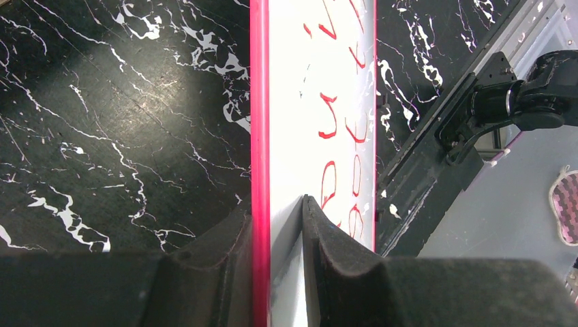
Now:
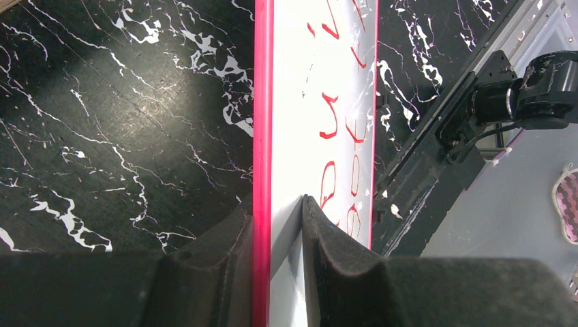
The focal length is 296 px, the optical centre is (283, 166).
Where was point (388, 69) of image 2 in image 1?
[388, 68]
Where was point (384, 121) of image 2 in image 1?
[384, 121]
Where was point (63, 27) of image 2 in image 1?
[63, 21]
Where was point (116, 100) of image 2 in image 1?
[116, 96]
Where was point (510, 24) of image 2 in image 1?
[510, 26]
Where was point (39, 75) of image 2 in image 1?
[38, 69]
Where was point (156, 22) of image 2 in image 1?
[157, 17]
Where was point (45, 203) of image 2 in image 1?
[43, 199]
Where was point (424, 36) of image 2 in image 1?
[425, 36]
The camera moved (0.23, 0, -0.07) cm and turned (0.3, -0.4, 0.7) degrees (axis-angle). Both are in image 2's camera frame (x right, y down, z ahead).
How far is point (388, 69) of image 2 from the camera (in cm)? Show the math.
Match in image 1: (388, 68)
Lens distortion: small
Without the rotation = (388, 68) rotated by (-0.3, 0.4, -0.7) degrees = (389, 68)
Disparity in x = 389 - 388 = 1 px, too small to triangulate
Estimated depth ~ 40.3 cm
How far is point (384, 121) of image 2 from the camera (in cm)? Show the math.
Match in image 1: (384, 121)
Lens distortion: small
Without the rotation = (384, 121) rotated by (-0.3, 0.4, -0.7) degrees = (386, 121)
Disparity in x = 386 - 384 = 2 px, too small to triangulate
Estimated depth ~ 40.5 cm
